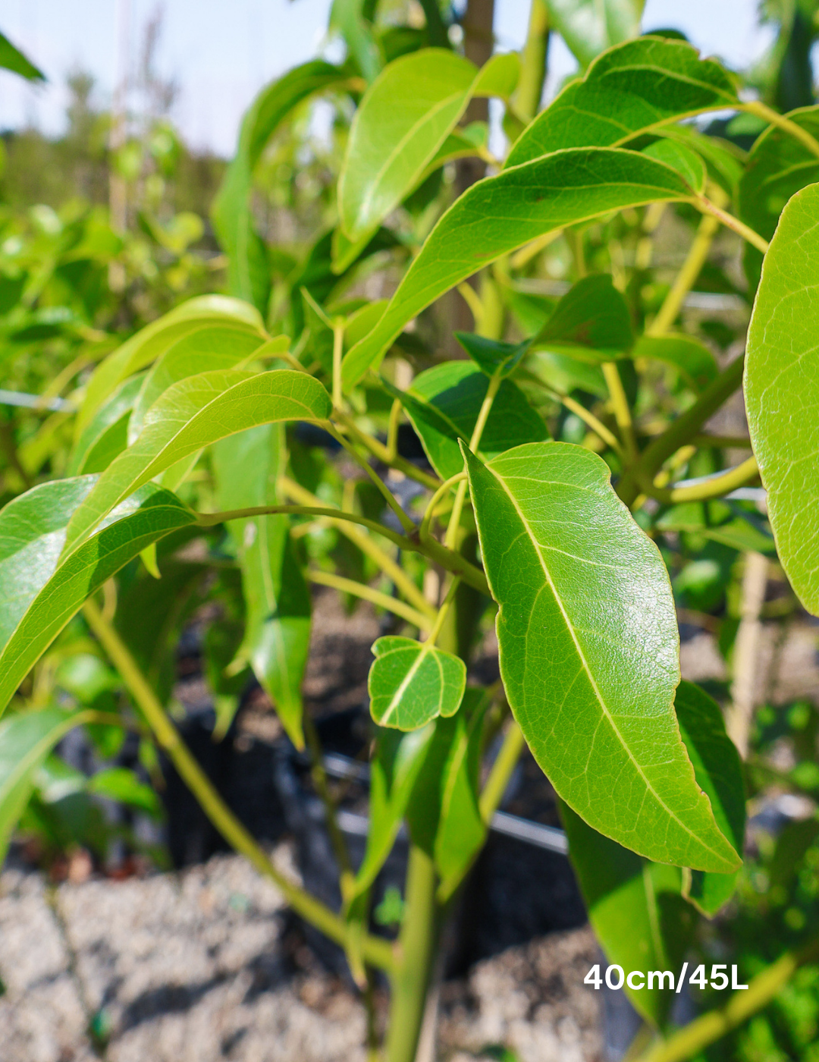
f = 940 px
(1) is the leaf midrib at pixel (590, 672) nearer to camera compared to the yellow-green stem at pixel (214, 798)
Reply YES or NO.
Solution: YES
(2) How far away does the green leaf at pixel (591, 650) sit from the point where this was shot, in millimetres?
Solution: 257 mm
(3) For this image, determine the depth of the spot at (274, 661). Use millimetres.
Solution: 405 mm
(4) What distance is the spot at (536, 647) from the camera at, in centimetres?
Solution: 26.0 cm
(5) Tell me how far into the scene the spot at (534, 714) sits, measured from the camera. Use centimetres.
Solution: 25.4 cm
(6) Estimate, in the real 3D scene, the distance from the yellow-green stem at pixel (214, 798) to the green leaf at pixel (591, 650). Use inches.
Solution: 15.0 in
